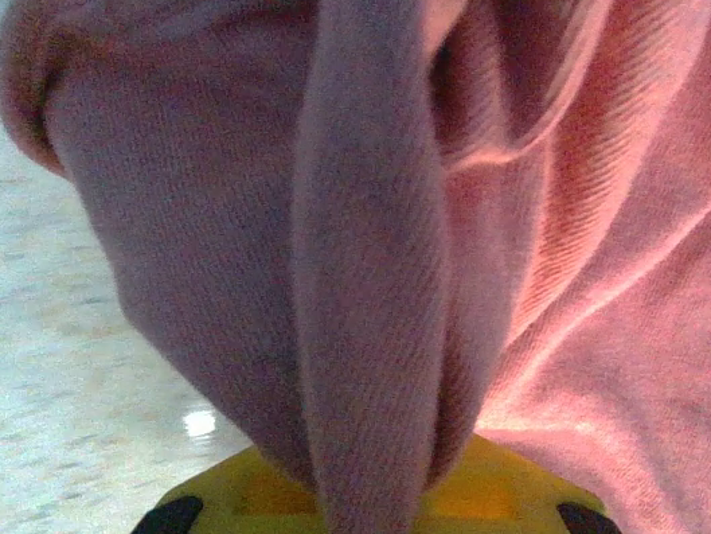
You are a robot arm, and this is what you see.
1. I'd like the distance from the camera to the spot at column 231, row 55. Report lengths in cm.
10.2 centimeters
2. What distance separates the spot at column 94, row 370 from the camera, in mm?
147 millimeters
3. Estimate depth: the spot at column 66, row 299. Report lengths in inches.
5.5 inches
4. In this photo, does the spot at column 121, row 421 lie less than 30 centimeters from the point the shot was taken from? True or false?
True
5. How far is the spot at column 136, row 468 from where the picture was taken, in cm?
16.1 centimeters
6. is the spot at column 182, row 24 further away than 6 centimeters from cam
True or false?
True
